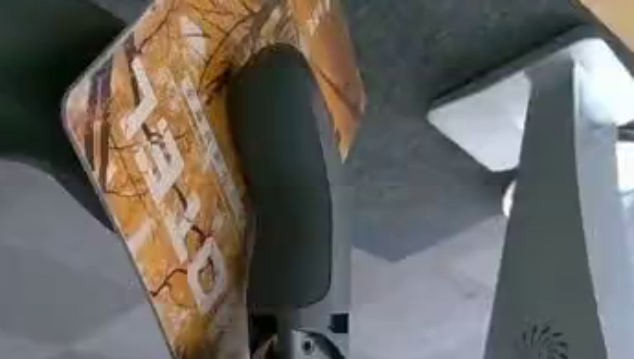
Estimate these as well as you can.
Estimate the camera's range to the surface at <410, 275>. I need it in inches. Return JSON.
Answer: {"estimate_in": 85.2}
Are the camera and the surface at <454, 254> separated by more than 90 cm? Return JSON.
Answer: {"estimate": true}
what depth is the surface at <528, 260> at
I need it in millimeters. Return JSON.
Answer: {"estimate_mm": 1292}
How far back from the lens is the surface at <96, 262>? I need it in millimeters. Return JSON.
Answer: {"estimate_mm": 1957}
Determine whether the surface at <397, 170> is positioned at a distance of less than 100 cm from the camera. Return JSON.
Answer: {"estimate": false}
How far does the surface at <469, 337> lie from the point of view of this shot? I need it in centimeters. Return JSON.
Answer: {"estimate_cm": 260.8}
